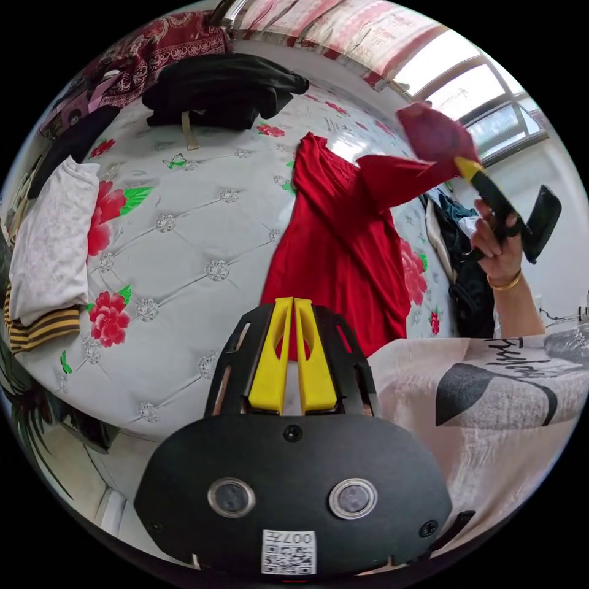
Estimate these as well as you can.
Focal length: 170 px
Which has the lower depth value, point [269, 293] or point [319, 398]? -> Point [319, 398]
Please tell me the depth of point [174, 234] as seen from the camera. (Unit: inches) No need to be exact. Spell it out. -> Nine inches
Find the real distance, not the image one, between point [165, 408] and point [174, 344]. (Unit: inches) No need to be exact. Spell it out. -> Four inches
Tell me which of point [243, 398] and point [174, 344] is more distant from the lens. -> Point [174, 344]
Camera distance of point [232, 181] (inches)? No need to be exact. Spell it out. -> Twelve inches
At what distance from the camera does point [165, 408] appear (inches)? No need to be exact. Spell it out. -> Seven inches
